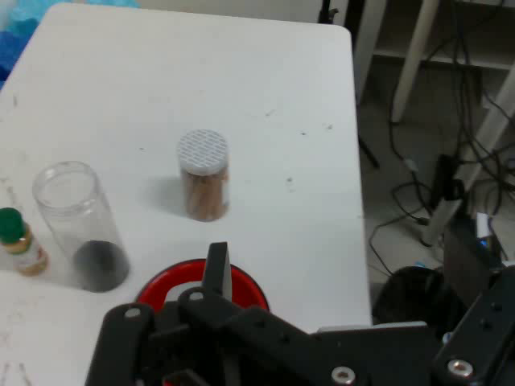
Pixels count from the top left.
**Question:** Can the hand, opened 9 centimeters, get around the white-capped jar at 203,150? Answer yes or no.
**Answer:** yes

